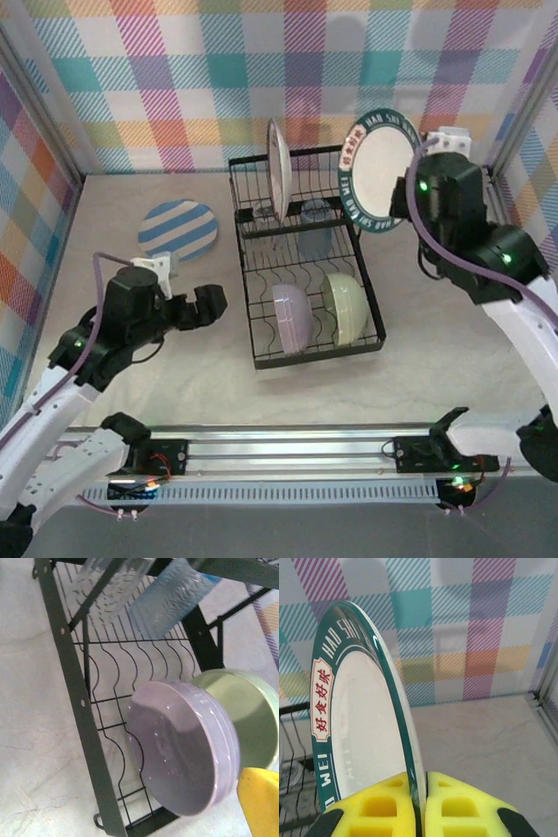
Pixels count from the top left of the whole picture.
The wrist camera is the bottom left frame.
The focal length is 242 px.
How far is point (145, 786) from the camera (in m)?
0.343
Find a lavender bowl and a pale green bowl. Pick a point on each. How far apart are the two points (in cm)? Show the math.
Lavender bowl: at (183, 754), depth: about 29.5 cm
Pale green bowl: at (249, 717), depth: about 31.8 cm
Offset across the image: about 10.5 cm
Depth offset = 31.8 - 29.5 = 2.3 cm
Straight-line distance = sqrt(offset across the image^2 + depth offset^2) = sqrt(10.5^2 + 2.3^2) = 10.7 cm
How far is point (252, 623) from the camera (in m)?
0.696
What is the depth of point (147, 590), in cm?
37.5
